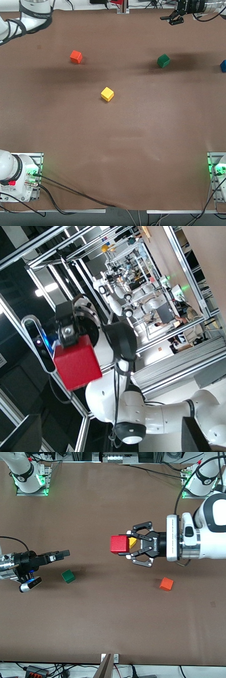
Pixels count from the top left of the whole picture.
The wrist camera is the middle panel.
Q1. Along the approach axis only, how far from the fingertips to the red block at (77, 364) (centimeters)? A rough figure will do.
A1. 24

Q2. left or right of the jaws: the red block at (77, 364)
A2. left

